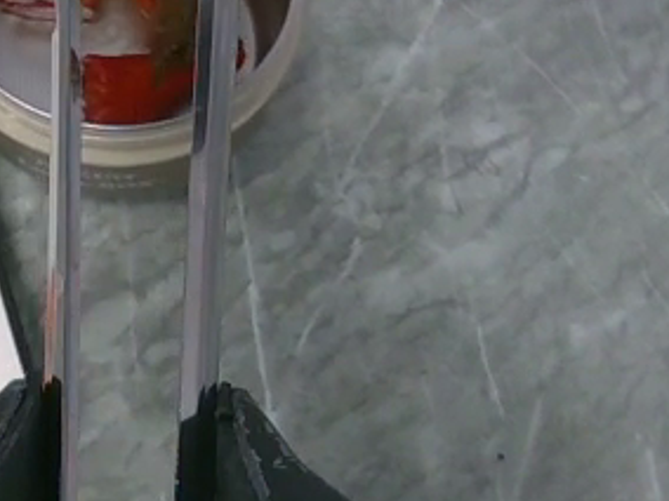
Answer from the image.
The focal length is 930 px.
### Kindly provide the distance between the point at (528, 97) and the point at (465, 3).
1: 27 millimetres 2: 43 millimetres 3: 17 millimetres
2

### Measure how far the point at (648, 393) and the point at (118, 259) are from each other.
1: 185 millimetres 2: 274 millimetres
1

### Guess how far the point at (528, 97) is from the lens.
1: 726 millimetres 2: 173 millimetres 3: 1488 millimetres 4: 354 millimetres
4

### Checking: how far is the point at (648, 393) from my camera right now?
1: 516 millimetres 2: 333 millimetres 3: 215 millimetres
2

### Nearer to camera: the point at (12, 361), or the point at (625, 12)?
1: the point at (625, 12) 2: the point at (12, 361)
2

